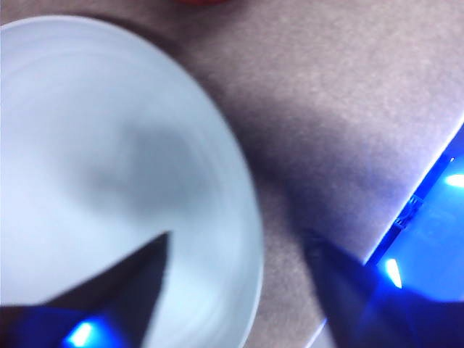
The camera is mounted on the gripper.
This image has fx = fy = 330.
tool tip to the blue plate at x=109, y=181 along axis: 0.043 metres
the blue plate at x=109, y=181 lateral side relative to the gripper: left
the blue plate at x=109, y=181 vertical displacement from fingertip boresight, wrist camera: 0.009 metres up
